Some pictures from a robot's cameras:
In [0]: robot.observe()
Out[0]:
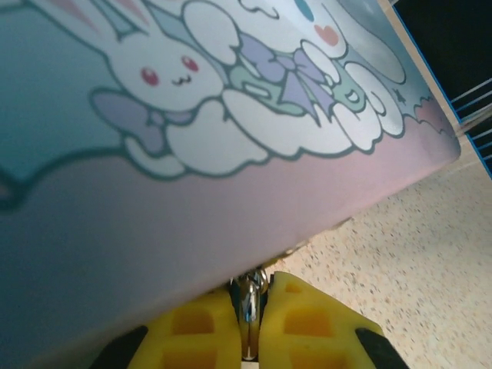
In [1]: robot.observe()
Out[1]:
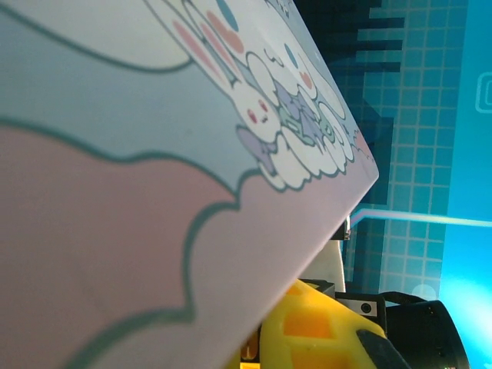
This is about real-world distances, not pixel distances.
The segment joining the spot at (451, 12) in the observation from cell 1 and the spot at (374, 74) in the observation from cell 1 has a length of 0.171 metres.
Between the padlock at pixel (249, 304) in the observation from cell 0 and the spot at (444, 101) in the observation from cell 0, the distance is 0.508 metres.
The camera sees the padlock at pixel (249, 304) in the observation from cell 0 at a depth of 0.071 metres.
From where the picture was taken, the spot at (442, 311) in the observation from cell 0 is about 0.193 metres away.
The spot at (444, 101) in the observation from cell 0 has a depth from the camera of 0.451 metres.
